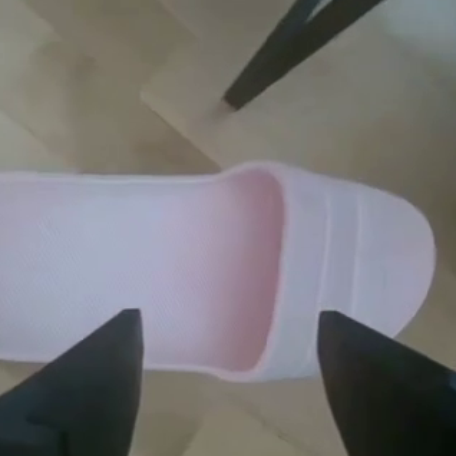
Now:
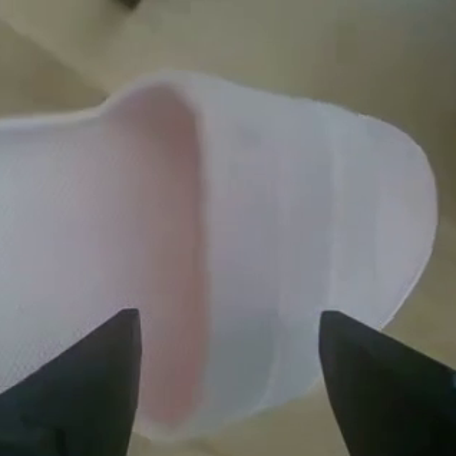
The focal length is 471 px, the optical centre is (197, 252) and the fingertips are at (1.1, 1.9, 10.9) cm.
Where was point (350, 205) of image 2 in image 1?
[373, 251]
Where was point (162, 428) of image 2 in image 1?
[232, 371]
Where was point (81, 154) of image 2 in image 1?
[200, 203]
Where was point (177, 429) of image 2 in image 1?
[245, 373]
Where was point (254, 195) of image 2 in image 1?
[314, 238]
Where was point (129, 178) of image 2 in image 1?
[231, 221]
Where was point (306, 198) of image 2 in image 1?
[345, 243]
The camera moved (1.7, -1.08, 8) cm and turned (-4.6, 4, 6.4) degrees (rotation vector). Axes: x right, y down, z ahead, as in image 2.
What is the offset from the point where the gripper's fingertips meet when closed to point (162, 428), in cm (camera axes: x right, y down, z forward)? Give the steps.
Match in image 1: (232, 371)
Lens distortion: small
Corrected for the turn = (232, 371) rotated by (4.6, -4, -6.4) degrees = (209, 328)
Shift in y = 328 − 428 = -100 px
Pixels from centre = 328 − 252 = 76 px
Depth = (focal length × move down − pixels from centre × move ahead) / shift = (471 × (-1.08) − 76 × 8) / (-100) = (-508.68 − 608) / (-100) = -1116.68 / (-100) = 11.2 cm
Right of the camera = (x − centre x) × depth / focal length = (162 − 197) × 11.2 / 471 = -0.8 cm
Down from the camera = (y − centre y) × depth / focal length = (428 − 252) × 11.2 / 471 = 4.2 cm
Offset = (right, down, depth) − fingertips = (-0.8, 4.2, 11.2) − (1.1, 1.9, 10.9) = (-1.9, 2.3, 0.3) cm
Between the fingers? no
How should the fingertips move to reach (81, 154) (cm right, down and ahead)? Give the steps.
Match in image 1: (200, 203)
Lens distortion: small
Corrected for the turn = (200, 203) rotated by (4.6, -4, -6.4) degrees = (159, 166)
Shift in x = 159 − 81 = 78 px
Pixels from centre = 159 − 197 = -38 px
Depth = (focal length × move right − pixels from centre × move ahead) / shift = (471 × 1.7 − (-38) × 8) / 78 = (800.7 − (-304)) / 78 = 1104.7 / 78 = 14.2 cm
Right of the camera = (x − centre x) × depth / focal length = (81 − 197) × 14.2 / 471 = -3.5 cm
Down from the camera = (y − centre y) × depth / focal length = (154 − 252) × 14.2 / 471 = -3.0 cm
Offset = (right, down, depth) − fingertips = (-3.5, -3.0, 14.2) − (1.1, 1.9, 10.9) = (-4.6, -4.9, 3.3) cm
Between the fingers? no
